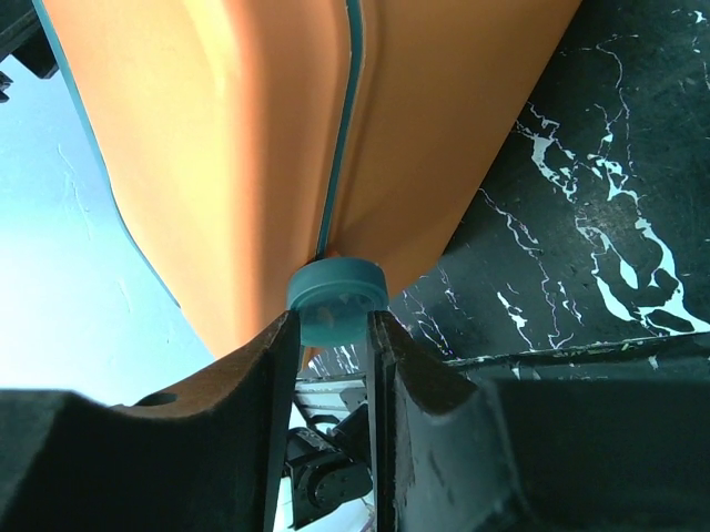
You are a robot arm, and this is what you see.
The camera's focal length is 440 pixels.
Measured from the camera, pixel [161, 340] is 67.7 cm away.
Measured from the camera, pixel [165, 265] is 21.8 cm away.
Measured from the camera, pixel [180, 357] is 68.3 cm away.
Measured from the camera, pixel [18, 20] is 18.7 cm away.
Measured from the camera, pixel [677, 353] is 20.7 cm away.
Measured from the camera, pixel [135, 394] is 64.8 cm away.
